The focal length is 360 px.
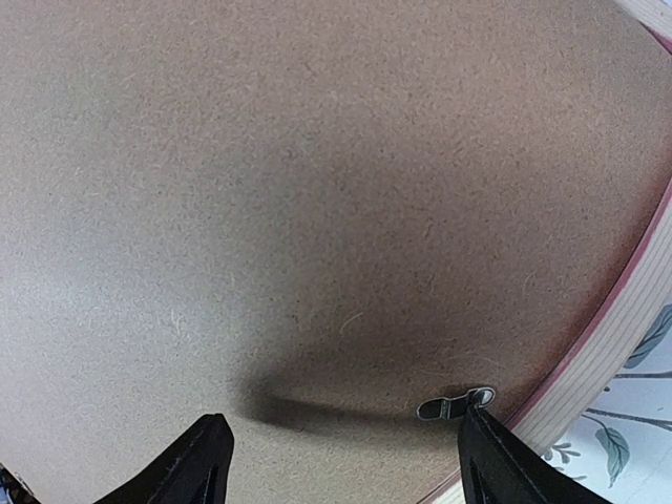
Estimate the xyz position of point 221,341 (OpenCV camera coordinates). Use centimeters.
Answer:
(-3.4, 2.7, 9.8)

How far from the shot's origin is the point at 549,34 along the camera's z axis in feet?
0.247

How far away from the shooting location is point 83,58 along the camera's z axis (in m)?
0.085

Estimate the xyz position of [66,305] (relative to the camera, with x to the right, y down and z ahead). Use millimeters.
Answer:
(-98, 20, 102)

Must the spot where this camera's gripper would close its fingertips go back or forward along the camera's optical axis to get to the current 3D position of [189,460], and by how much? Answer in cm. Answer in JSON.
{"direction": "back", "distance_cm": 2.5}

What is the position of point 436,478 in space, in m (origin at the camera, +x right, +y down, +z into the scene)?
(0.034, 0.080, 0.104)

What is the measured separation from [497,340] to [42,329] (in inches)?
6.47

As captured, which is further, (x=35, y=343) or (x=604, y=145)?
(x=35, y=343)

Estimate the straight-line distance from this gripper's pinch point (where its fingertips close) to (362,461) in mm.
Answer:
19

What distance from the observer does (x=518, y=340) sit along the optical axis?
93 millimetres

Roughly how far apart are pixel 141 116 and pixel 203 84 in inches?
0.84

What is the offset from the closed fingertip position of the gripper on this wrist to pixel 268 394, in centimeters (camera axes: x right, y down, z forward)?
(-2.2, -0.9, 0.8)

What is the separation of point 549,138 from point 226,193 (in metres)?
0.087

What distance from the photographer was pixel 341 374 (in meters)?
0.098

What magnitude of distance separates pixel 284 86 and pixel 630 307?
0.119 metres

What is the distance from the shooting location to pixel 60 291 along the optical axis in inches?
4.00

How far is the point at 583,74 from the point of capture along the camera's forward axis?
77 mm

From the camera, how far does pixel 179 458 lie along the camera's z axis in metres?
0.066

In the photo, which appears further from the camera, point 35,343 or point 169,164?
point 35,343

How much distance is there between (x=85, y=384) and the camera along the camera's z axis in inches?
4.35

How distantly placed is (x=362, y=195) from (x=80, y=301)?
102 millimetres

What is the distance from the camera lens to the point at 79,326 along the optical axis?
10.4 centimetres

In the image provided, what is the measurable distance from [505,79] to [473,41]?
0.013 m

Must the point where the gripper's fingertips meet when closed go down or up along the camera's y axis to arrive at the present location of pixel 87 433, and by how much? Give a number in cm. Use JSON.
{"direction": "down", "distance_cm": 3.0}

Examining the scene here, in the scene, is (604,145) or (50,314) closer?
(604,145)
